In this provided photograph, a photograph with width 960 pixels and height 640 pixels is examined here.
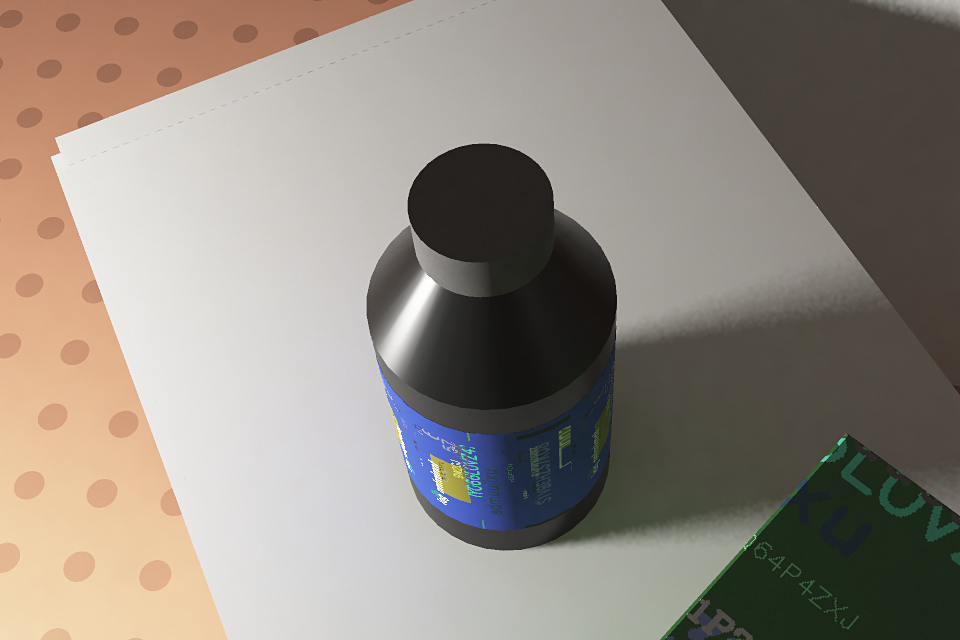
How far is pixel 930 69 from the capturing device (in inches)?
19.50

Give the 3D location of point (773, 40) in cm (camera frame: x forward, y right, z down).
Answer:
(50.0, 11.3, -10.7)

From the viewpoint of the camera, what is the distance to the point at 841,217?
0.585 m

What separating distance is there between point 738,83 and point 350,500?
0.257 metres

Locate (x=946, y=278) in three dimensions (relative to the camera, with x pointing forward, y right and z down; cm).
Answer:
(60.6, 21.7, -1.9)

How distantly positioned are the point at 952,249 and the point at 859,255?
4.1cm

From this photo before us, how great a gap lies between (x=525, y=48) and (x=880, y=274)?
0.823ft

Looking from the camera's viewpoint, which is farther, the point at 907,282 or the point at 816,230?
the point at 907,282

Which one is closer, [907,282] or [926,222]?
[926,222]

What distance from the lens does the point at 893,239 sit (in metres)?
0.590

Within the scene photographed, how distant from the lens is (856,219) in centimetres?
58.3

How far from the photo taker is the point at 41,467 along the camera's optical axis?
699 millimetres

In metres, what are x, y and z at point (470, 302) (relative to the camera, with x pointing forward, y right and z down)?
(0.272, -0.002, -0.004)

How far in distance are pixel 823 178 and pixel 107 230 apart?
30.7 centimetres

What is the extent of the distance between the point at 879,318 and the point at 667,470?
81mm

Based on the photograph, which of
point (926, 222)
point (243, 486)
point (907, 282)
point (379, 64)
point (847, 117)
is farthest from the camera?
point (907, 282)

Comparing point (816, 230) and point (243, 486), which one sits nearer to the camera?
point (243, 486)

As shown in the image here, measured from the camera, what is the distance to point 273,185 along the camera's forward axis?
426 mm

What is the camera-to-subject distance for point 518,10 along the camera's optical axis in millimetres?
458

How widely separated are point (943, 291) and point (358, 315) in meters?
0.337

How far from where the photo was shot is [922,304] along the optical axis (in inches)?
24.75

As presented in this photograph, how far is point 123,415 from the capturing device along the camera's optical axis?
0.712m

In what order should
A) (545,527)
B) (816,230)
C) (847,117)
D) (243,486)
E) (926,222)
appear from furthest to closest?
(926,222), (847,117), (816,230), (243,486), (545,527)
